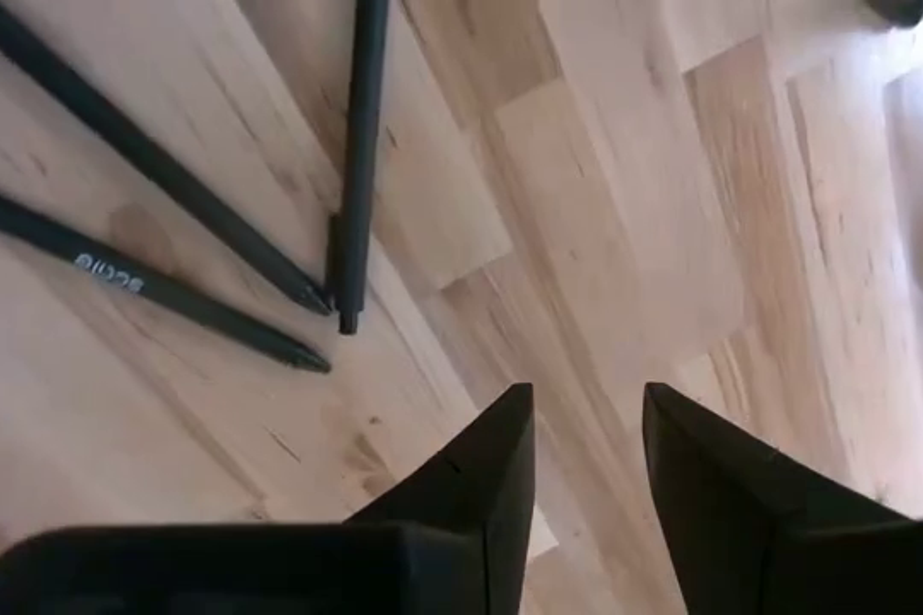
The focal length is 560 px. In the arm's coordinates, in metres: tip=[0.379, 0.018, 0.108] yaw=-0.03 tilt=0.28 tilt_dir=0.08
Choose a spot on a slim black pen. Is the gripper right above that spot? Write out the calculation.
Slim black pen: at (29, 53)
Going straight down, the gripper lands at: (487, 261)
Offset right in the image ≈ -0.126 m
Offset up in the image ≈ 0.069 m
Image right, in the arm's axes = (cos(yaw), sin(yaw)) = (cos(-0.03), sin(-0.03)) = (1.000, -0.030)
Image up, in the arm's axes = (-sin(yaw), cos(yaw)) = (0.030, 1.000)
Move = offset right × image right + offset up × image up = -0.126 × (1.000, -0.030) + 0.069 × (0.030, 1.000) = (-0.124, 0.073) m
New position = tip + move = (0.379, 0.018) + (-0.124, 0.073) = (0.255, 0.091) m
Distance to move = √((-0.124)² + 0.073²) = 0.144 m
Lined up (within 0.02 m)? 0.144 ≥ 0.02, so no
